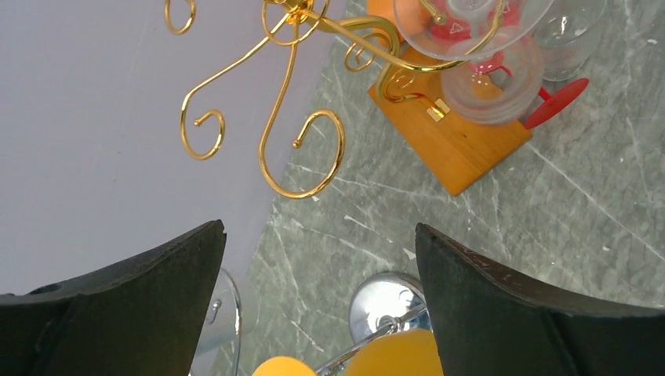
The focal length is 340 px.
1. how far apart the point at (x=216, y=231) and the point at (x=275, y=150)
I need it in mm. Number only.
486
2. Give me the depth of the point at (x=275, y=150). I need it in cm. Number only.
61.5
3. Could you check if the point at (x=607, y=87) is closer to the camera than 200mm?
no
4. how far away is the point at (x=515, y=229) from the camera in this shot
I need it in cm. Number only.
42.2
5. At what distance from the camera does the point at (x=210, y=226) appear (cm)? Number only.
13.5
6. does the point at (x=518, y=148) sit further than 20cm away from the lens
yes
